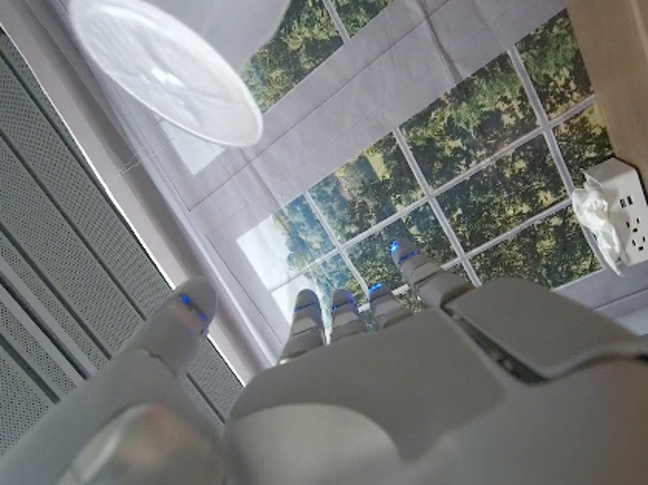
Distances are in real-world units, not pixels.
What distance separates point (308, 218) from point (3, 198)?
1166 millimetres

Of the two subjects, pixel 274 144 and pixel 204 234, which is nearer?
pixel 274 144

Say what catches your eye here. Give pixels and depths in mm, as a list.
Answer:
- white power socket (628, 218): 483 mm

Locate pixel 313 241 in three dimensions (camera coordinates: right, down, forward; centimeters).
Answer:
(-2.0, -0.1, 69.1)

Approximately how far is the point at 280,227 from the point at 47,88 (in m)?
0.54

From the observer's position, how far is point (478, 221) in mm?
599

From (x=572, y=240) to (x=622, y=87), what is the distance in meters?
0.24

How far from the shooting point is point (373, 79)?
1.864 feet

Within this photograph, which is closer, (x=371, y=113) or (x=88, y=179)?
(x=371, y=113)

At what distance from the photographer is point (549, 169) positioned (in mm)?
548

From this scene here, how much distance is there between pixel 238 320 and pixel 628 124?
75.8 centimetres

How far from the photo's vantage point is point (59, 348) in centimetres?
114.8

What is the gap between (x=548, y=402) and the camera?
50 millimetres

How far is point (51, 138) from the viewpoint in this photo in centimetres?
141.8

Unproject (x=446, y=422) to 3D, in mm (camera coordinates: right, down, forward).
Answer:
(19, 26, 54)

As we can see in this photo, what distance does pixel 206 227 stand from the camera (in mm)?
749

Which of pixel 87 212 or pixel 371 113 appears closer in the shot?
pixel 371 113

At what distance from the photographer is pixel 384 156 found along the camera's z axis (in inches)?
23.71
